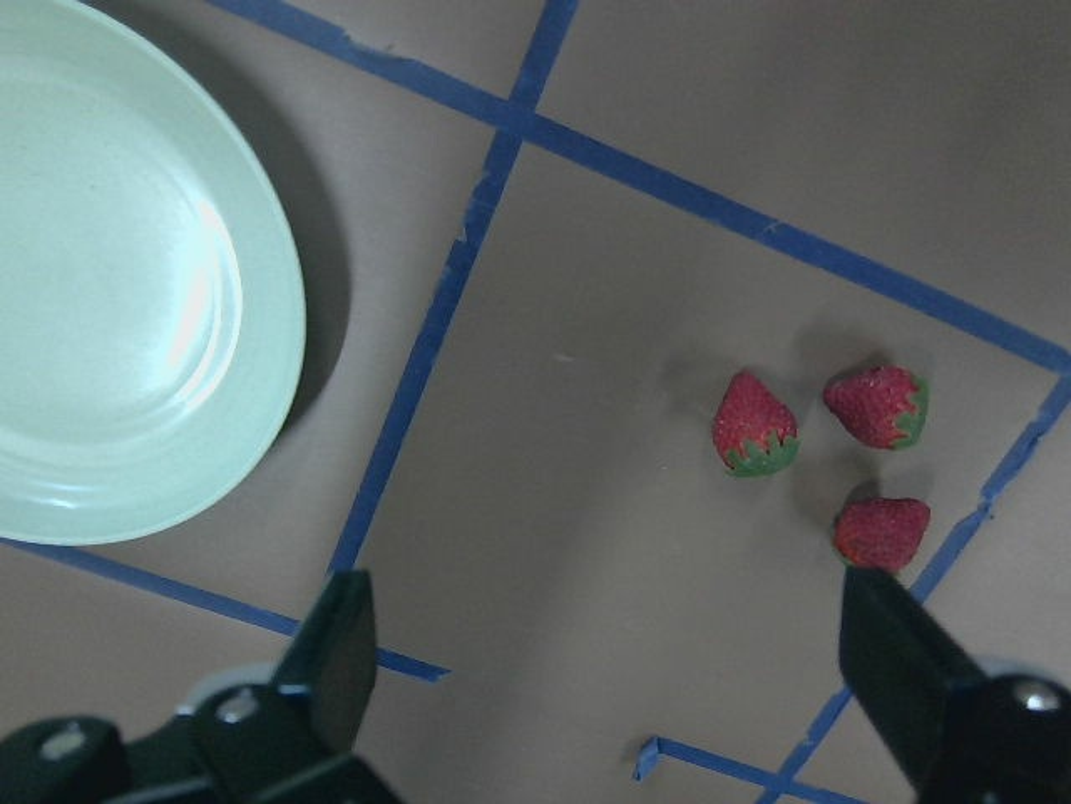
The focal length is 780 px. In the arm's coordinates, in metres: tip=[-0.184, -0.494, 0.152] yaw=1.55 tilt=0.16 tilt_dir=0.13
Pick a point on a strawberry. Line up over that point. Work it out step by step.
Strawberry: at (757, 443)
Going straight down, the gripper lands at: (576, 358)
Gap right in the image ≈ 0.065 m
Gap up in the image ≈ -0.025 m
Image right, in the arm's axes = (cos(yaw), sin(yaw)) = (cos(1.55), sin(1.55)) = (0.021, 1.000)
Image up, in the arm's axes = (-sin(yaw), cos(yaw)) = (-1.000, 0.021)
Move = gap right * image right + gap up * image up = 0.065 * (0.021, 1.000) + (-0.025) * (-1.000, 0.021) = (0.026, 0.064) m
Target = tip + move = (-0.184, -0.494) + (0.026, 0.064) = (-0.158, -0.430) m
Distance to move = sqrt(0.026^2 + 0.064^2) = 0.069 m
Lined up already (within 0.02 m)? 0.069 >= 0.02, so no
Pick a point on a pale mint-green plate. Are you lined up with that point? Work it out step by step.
Pale mint-green plate: at (154, 300)
Going straight down, the gripper lands at: (576, 358)
Gap right in the image ≈ -0.156 m
Gap up in the image ≈ 0.028 m
Image right, in the arm's axes = (cos(yaw), sin(yaw)) = (cos(1.55), sin(1.55)) = (0.021, 1.000)
Image up, in the arm's axes = (-sin(yaw), cos(yaw)) = (-1.000, 0.021)
Move = gap right * image right + gap up * image up = -0.156 * (0.021, 1.000) + 0.028 * (-1.000, 0.021) = (-0.031, -0.155) m
Target = tip + move = (-0.184, -0.494) + (-0.031, -0.155) = (-0.215, -0.649) m
Distance to move = sqrt((-0.031)^2 + (-0.155)^2) = 0.158 m
Lined up (within 0.02 m)? 0.158 >= 0.02, so no
